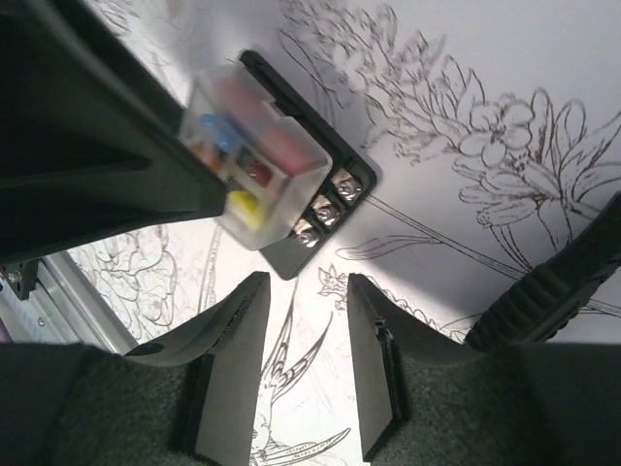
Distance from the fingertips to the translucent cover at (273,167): 45 mm.
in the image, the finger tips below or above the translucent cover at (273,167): Below.
